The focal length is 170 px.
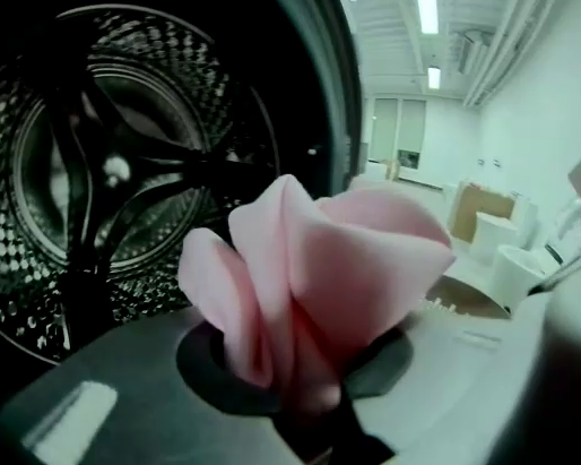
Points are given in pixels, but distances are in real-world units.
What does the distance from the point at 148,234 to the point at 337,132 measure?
515 millimetres

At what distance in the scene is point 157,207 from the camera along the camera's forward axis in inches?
15.79

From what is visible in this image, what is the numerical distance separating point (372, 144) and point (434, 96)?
90.98 inches

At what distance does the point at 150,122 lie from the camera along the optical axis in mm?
299

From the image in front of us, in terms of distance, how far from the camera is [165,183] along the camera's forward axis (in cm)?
40.2

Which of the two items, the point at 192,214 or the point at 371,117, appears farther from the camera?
the point at 371,117

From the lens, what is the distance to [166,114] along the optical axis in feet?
1.073

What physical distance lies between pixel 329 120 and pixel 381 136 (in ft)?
18.588

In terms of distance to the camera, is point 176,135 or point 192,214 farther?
point 192,214

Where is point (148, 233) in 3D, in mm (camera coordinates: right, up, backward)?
(-389, -15, -394)

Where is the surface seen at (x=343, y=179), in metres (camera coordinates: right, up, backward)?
(0.071, 0.070, -0.215)

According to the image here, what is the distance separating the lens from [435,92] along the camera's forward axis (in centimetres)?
264.6

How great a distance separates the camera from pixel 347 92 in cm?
14.9

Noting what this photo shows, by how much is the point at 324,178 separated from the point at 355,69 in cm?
13.2

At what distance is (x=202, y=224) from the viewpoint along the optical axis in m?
0.495

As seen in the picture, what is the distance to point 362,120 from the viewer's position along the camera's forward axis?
18.8cm

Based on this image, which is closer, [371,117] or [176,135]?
[176,135]

